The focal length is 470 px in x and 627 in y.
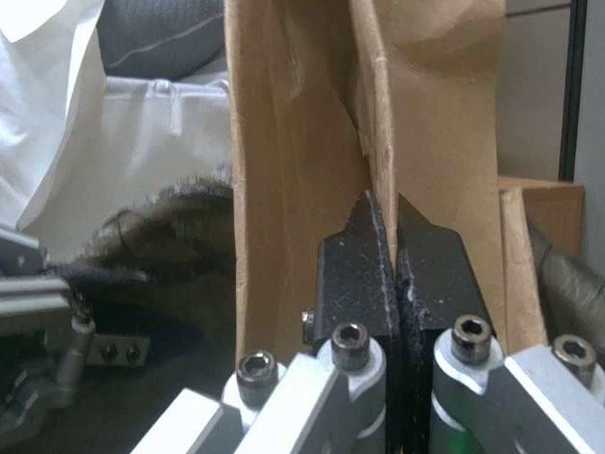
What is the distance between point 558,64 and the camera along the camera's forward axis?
551 mm

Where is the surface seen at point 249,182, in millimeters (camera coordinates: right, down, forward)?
(-17, -11, 160)

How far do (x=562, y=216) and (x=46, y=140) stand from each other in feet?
1.773

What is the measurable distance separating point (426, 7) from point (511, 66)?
20.22 inches

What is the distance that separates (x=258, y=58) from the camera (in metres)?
0.168

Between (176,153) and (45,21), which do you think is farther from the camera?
(176,153)

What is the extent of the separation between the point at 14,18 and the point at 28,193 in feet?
0.392

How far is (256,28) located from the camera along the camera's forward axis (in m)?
0.167

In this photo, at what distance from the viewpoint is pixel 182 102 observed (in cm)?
60.9

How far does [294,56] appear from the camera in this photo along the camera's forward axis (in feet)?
0.592

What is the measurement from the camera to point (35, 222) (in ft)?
1.662

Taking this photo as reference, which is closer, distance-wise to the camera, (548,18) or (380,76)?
(380,76)

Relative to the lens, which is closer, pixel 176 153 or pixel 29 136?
pixel 29 136

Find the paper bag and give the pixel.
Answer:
(311, 62)

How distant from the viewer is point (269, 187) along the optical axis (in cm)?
16.9

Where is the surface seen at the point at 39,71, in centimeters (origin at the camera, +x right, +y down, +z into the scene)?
(-24.4, -10.9, 45.3)

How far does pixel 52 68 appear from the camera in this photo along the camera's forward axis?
1.513 ft

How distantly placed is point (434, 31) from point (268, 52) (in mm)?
60
